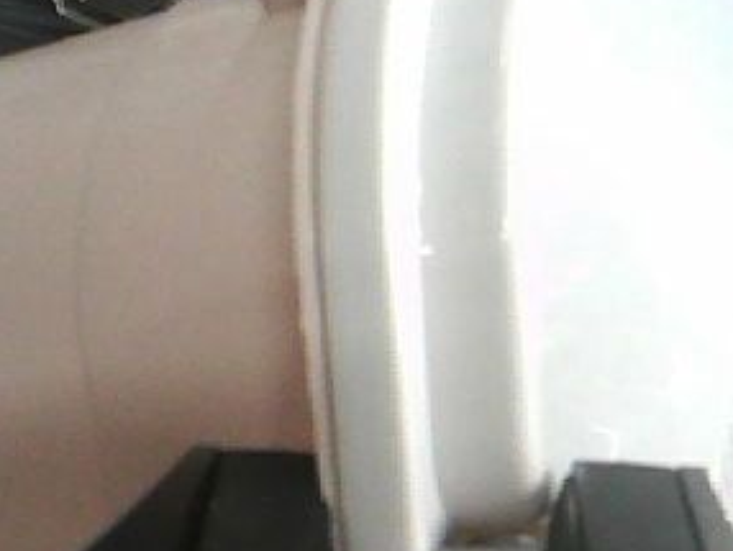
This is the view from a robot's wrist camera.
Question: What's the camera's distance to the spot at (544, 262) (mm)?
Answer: around 109 millimetres

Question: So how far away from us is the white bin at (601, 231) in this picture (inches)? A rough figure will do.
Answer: around 5 inches

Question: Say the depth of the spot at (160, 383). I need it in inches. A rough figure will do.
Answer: around 5 inches

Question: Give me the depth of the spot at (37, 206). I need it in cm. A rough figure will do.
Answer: around 13 centimetres

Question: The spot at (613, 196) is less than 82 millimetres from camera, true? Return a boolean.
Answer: false

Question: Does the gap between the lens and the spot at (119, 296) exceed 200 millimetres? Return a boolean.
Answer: false

